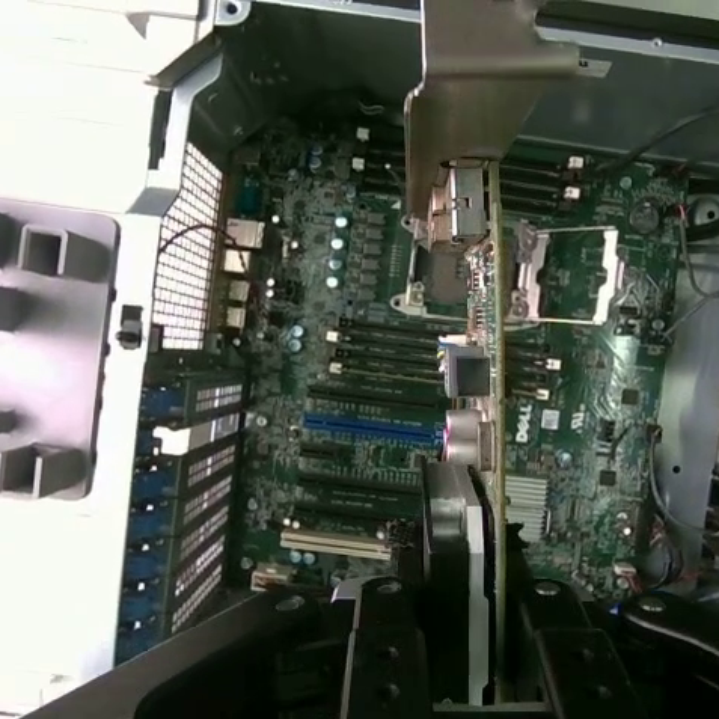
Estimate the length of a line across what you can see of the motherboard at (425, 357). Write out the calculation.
Actual span ≈ 29.3 cm
Opposite edges: (243, 353), (663, 364)
Span in pixels = √((663 - 243)² + (364 - 353)²) = 420 px
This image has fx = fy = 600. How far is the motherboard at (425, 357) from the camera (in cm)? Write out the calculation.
Distance = focal length × actual span / span in pixels = 600 × 29.3 / 420 = 41.9 cm
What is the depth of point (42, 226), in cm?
42.2
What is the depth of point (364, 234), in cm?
40.8
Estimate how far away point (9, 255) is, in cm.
42.3
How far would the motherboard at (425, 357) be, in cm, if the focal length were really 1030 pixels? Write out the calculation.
Distance = focal length × actual span / span in pixels = 1030 × 29.3 / 420 = 71.9 cm
